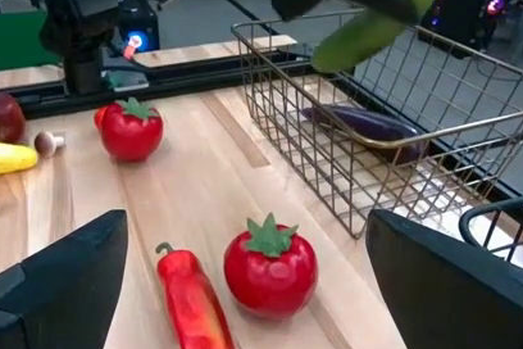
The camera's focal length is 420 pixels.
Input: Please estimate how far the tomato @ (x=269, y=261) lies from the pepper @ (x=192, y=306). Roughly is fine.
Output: 62 mm.
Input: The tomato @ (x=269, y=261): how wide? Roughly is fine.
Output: 66 mm.
